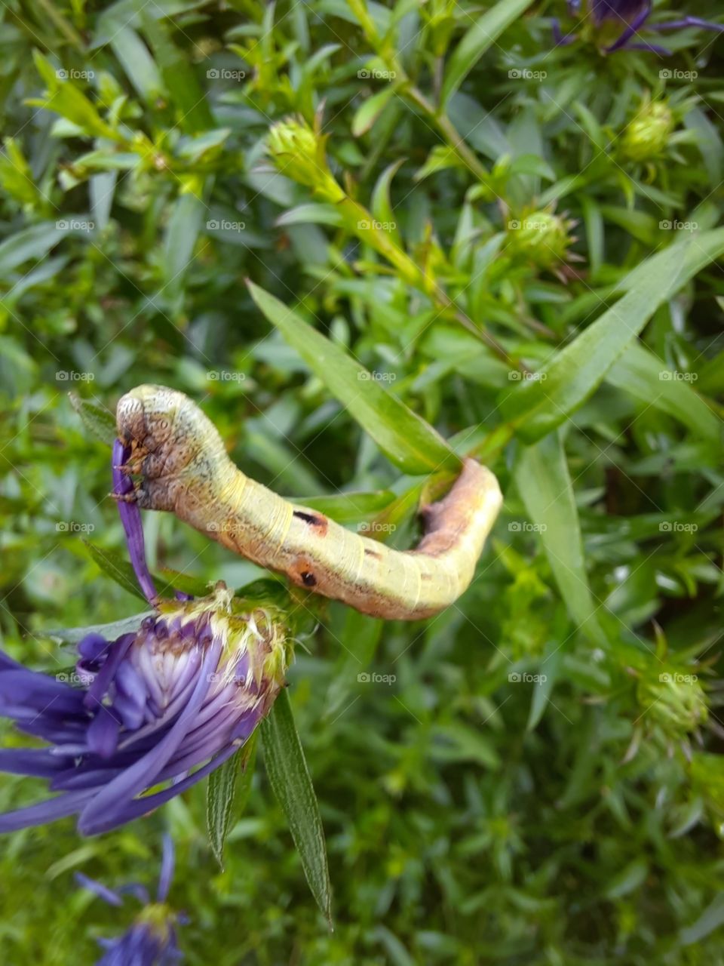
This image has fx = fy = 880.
Actual length of the purple petal near x=148, y=763, please. Tell me briefly. Answer: Maybe 0.6 in.
What size is the green leaf near x=297, y=797 along its longest edge? Answer in a sentence. Answer: That's around 0.7 in.
